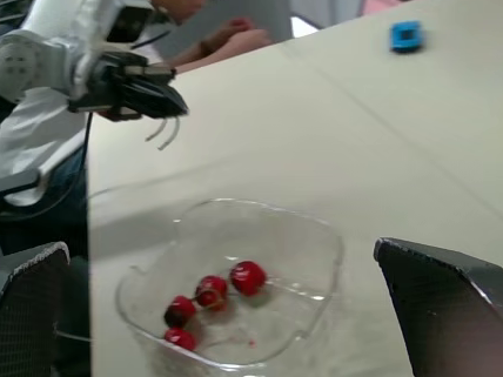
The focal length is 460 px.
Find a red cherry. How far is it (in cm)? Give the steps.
Location: (248, 276)
Opposite edges: (235, 265), (260, 290)
Apparent size = sqrt((260 - 235)^2 + (290 - 265)^2) = 35 px
Actual size ≈ 3.1 cm
Depth = focal length * actual size / apparent size = 460 * 3.1 / 35 = 40.7 cm
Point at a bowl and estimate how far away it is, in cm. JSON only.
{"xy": [250, 357], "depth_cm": 36.1}
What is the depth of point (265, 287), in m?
0.41
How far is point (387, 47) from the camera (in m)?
0.73
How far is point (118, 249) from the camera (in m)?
0.50
